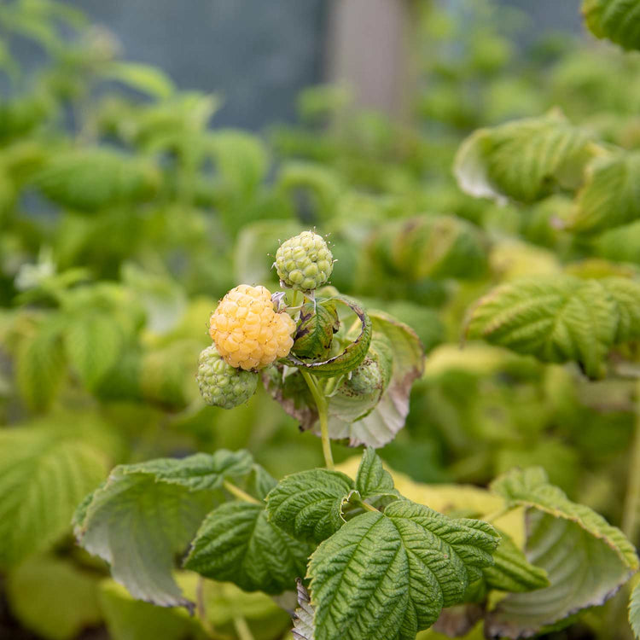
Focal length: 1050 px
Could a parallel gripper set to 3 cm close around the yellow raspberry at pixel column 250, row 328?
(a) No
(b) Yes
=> (b) Yes
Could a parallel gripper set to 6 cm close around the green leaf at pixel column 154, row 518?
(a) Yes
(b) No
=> (a) Yes
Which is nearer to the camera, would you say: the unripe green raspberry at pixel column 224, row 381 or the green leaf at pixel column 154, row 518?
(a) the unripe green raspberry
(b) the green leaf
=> (a) the unripe green raspberry
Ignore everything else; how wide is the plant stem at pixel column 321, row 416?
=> 0.2 cm
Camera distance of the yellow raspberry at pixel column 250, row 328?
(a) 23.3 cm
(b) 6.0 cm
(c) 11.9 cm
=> (a) 23.3 cm
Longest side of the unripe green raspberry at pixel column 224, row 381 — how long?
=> 1.4 cm
